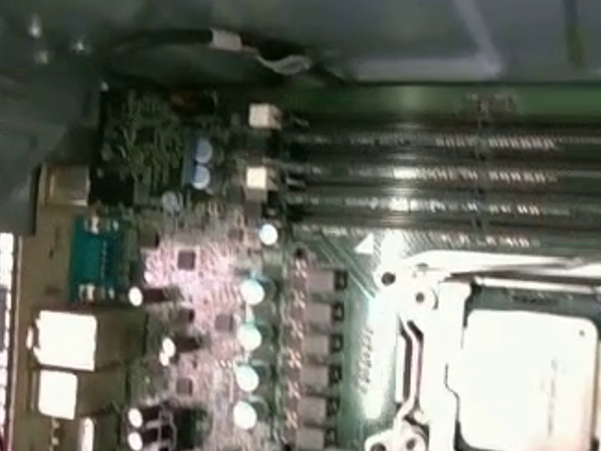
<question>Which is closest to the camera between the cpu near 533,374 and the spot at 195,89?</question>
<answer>cpu near 533,374</answer>
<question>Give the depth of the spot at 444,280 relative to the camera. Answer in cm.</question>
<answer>22.3</answer>
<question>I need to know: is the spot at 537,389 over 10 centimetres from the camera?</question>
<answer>Yes.</answer>
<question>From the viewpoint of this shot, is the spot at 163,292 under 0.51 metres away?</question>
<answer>Yes.</answer>
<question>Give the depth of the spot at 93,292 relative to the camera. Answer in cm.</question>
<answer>27.3</answer>
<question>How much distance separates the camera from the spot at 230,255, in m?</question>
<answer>0.259</answer>
